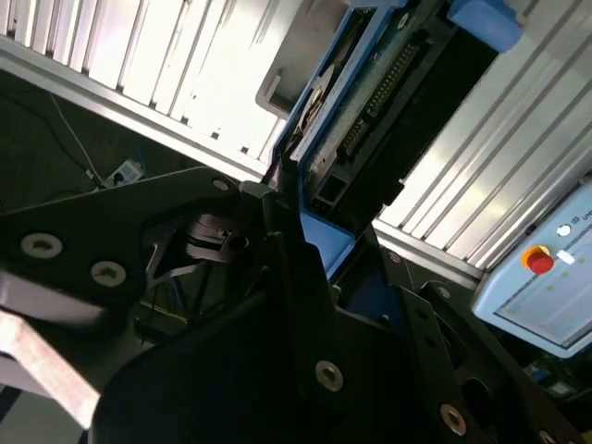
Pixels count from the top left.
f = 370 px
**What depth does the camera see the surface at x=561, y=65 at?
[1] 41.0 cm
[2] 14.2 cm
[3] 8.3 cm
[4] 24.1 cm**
1

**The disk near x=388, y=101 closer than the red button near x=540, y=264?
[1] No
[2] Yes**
2

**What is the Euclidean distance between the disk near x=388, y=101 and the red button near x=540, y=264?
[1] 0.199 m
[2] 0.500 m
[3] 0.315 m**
2

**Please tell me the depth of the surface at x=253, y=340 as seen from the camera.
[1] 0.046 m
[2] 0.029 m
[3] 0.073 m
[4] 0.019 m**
3

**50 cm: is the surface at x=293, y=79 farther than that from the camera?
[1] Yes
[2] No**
2

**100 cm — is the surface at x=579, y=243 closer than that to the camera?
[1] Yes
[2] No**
1

